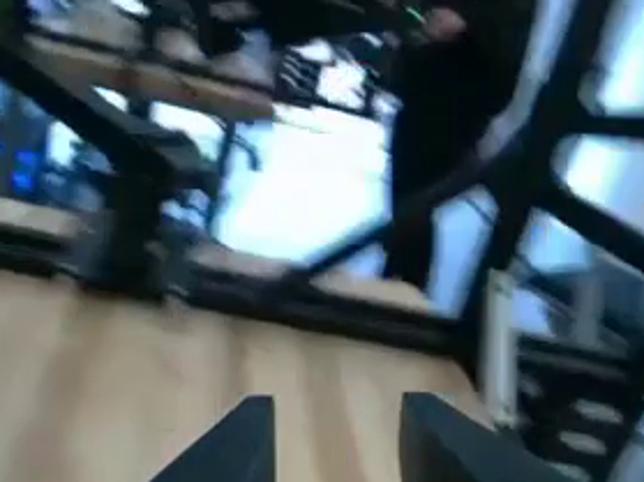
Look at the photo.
i need the depth for the spot at (291, 480)
Measure in inches. Tell me briefly. Answer: From the lens, the spot at (291, 480) is about 21.3 inches away.
What's the distance to the spot at (255, 349) from the camera position? Measure in inches. Tell me briefly. Answer: The spot at (255, 349) sits 28.4 inches from the camera.
What is the depth value of the spot at (550, 160)? Measure in inches. Tell me briefly. Answer: Seen from the camera, the spot at (550, 160) lies at a depth of 29.2 inches.
